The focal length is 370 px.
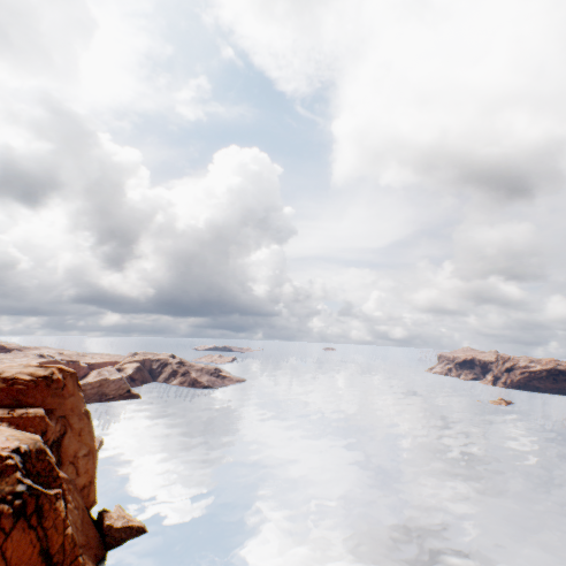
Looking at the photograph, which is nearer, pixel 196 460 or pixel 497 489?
pixel 497 489

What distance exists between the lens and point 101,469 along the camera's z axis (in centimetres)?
6656

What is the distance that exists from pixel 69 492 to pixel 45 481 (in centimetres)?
1100

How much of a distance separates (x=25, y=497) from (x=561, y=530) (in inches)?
2482

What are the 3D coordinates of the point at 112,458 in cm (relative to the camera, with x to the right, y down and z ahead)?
(-3171, 3340, 7187)

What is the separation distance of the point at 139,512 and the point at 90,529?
32.4 ft

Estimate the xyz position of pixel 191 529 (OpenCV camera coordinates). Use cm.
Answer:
(-1139, 3178, 4799)

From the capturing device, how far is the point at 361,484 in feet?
202

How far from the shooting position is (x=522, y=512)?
52.6m

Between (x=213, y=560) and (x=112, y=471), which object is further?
(x=112, y=471)

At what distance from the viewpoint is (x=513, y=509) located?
53.6 meters

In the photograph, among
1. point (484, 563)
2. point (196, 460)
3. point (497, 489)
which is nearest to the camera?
point (484, 563)

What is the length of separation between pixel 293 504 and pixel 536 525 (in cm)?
3433

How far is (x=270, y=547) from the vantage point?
44.2 meters

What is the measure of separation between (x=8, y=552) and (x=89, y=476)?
92.0ft

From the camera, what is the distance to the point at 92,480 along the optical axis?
5339cm

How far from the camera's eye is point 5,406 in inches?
1797

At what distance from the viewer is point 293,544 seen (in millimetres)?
44669

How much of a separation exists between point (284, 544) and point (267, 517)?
6842 millimetres

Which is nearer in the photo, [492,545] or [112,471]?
[492,545]

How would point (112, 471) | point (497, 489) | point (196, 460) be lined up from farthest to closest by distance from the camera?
1. point (196, 460)
2. point (112, 471)
3. point (497, 489)

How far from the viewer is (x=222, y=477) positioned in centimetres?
6370

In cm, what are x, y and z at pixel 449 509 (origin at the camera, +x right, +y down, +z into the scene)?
(2520, 3419, 5347)
